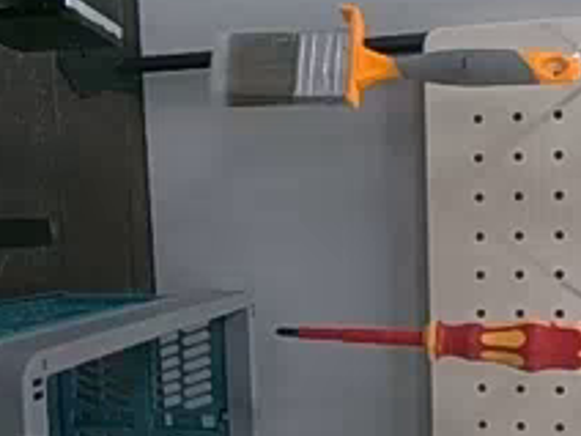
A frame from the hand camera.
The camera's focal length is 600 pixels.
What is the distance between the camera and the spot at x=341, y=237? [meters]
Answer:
0.510 meters
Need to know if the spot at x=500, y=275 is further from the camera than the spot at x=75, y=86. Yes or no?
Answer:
No
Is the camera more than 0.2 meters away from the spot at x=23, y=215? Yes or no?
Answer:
Yes
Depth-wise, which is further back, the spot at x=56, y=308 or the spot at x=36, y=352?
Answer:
The spot at x=56, y=308
